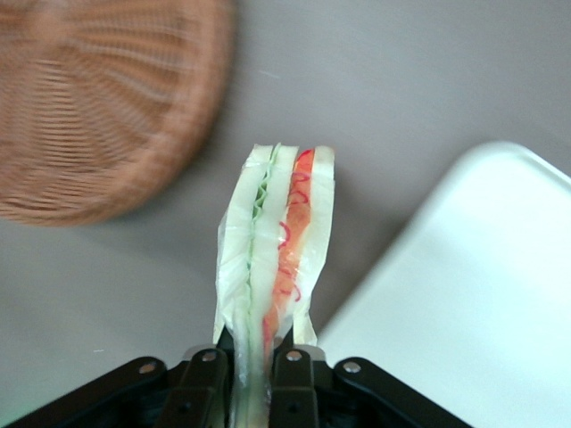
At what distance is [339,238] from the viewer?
0.286 m

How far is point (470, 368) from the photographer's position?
0.297 metres

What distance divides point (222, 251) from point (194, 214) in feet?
0.557

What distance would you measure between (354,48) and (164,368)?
0.234 meters

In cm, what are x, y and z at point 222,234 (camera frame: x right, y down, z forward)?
(-2.6, 0.7, 14.0)

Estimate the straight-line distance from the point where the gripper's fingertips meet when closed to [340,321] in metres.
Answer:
0.157

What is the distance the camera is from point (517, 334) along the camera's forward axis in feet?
0.926

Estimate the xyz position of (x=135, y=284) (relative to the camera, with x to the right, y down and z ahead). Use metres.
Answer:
(-0.147, 0.064, 0.331)

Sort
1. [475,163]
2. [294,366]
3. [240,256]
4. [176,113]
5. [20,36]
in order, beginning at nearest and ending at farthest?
[294,366] → [240,256] → [176,113] → [475,163] → [20,36]

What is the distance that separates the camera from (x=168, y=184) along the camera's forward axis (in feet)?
0.971

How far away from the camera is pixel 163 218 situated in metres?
0.306

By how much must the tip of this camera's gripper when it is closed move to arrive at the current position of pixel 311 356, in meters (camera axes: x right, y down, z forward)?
(0.021, -0.003, -0.039)

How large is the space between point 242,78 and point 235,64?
0.035 ft

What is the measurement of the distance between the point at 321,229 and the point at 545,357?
0.268 m

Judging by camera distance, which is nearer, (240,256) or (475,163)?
(240,256)

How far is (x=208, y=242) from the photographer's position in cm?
30.6

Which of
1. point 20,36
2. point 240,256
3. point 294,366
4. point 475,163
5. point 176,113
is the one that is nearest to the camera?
point 294,366

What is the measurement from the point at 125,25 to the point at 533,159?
1.027 ft

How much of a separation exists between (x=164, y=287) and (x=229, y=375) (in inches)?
8.91

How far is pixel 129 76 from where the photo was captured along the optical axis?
0.266 m

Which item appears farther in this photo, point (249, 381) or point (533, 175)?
point (533, 175)

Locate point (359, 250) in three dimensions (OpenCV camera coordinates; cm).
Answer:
(5.9, 2.6, 28.6)

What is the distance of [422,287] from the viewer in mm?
284

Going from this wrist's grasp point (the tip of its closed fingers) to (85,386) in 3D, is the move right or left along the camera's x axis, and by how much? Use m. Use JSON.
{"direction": "left", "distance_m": 0.046}

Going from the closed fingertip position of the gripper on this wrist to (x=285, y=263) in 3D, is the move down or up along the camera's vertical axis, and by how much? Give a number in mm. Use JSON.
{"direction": "up", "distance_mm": 35}

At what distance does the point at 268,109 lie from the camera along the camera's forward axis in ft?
0.872

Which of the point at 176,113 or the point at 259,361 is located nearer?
the point at 259,361
